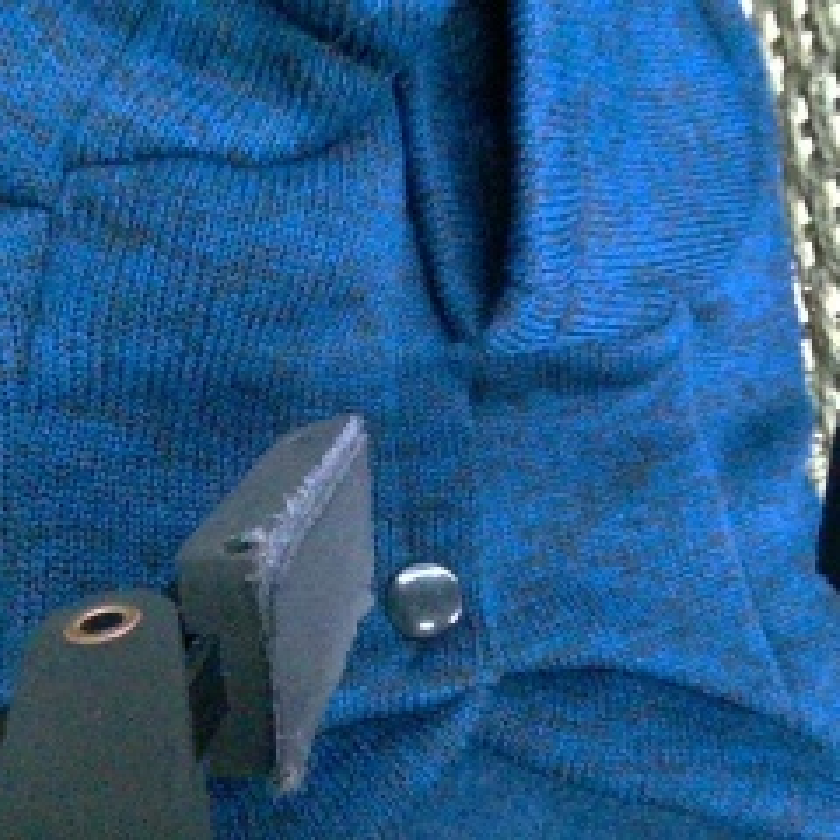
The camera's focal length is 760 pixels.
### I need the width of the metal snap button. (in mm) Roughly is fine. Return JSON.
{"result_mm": 11}

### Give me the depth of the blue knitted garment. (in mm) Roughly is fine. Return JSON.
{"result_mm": 114}

